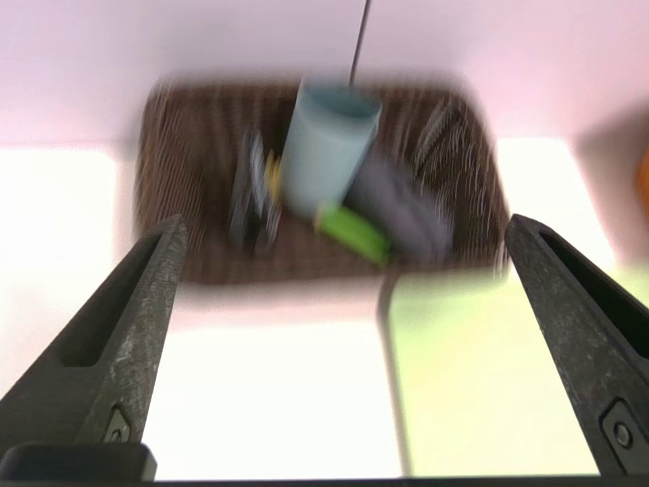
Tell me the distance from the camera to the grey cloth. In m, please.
The grey cloth sits about 0.425 meters away.
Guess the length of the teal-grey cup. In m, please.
0.128 meters or so.
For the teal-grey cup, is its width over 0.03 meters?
Yes
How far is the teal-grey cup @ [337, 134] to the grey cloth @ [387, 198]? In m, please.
Looks like 0.093 meters.
